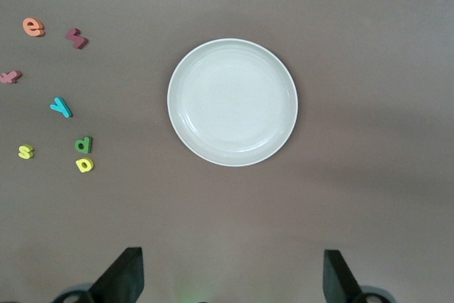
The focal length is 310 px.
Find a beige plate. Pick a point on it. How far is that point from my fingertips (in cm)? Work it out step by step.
Where the fingertips would meet: pixel (236, 256), depth ≈ 16.4 cm
Beige plate: pixel (232, 101), depth ≈ 48.6 cm
Ahead = object depth - fingertip depth = 48.6 - 16.4 = 32.2 cm
Right of the fingertips ≈ -2.7 cm
Down from the fingertips ≈ -12.8 cm
Straight-line distance = √(ahead² + right² + down²) = √(32.2² + (-2.7)² + (-12.8)²) = 34.8 cm
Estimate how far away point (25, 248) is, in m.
0.63
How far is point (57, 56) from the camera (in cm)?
48.3
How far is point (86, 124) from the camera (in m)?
0.52
